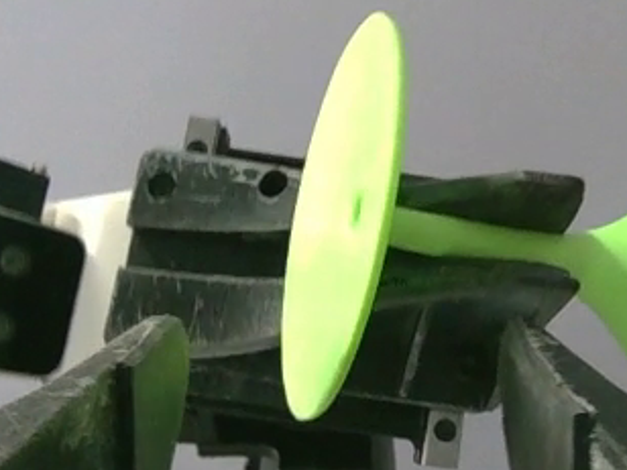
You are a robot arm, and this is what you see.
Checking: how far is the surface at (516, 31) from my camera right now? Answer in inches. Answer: About 24.1 in from the camera.
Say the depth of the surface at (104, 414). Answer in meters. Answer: 0.108 m from the camera.
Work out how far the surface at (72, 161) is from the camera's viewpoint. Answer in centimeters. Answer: Somewhere near 63.6 cm.
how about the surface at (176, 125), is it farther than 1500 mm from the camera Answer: No.
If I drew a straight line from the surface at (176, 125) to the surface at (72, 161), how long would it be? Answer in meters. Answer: Close to 0.078 m.
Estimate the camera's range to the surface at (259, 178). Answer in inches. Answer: 8.7 in or so.
